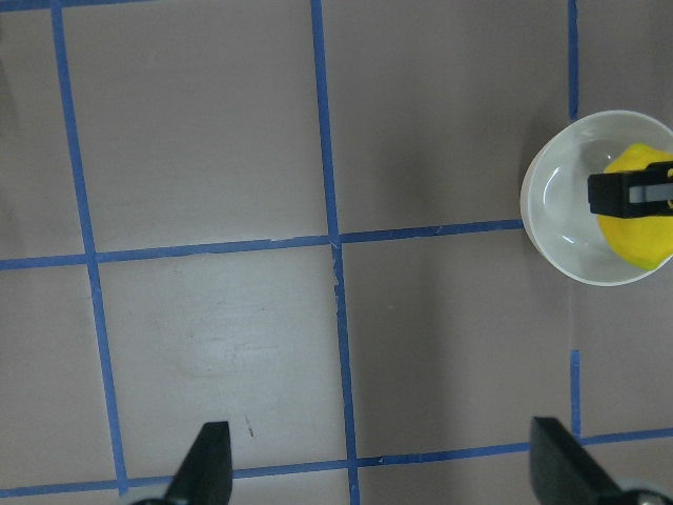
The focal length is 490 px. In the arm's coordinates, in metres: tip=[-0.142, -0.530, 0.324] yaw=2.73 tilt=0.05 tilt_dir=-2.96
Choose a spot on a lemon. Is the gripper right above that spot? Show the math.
Lemon: at (641, 241)
Spot straight below the gripper: (339, 284)
Gap right in the picture ≈ 0.240 m
Gap up in the picture ≈ 0.045 m
Picture right, in the arm's axes = (cos(yaw), sin(yaw)) = (cos(2.73), sin(2.73)) = (-0.916, 0.400)
Picture up, in the arm's axes = (-sin(yaw), cos(yaw)) = (-0.400, -0.916)
Move = gap right × picture right + gap up × picture up = 0.240 × (-0.916, 0.400) + 0.045 × (-0.400, -0.916) = (-0.238, 0.055) m
Target = tip + move = (-0.142, -0.530) + (-0.238, 0.055) = (-0.380, -0.475) m
Distance to move = √((-0.238)² + 0.055²) = 0.244 m
Lined up (within 0.02 m)? 0.244 ≥ 0.02, so no
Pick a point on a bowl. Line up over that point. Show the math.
Bowl: at (559, 223)
Spot straight below the gripper: (339, 284)
Gap right in the picture ≈ 0.219 m
Gap up in the picture ≈ 0.058 m
Picture right, in the arm's axes = (cos(yaw), sin(yaw)) = (cos(2.73), sin(2.73)) = (-0.916, 0.400)
Picture up, in the arm's axes = (-sin(yaw), cos(yaw)) = (-0.400, -0.916)
Move = gap right × picture right + gap up × picture up = 0.219 × (-0.916, 0.400) + 0.058 × (-0.400, -0.916) = (-0.224, 0.034) m
Target = tip + move = (-0.142, -0.530) + (-0.224, 0.034) = (-0.366, -0.496) m
Distance to move = √((-0.224)² + 0.034²) = 0.227 m
Lined up already (within 0.02 m)? 0.227 ≥ 0.02, so no
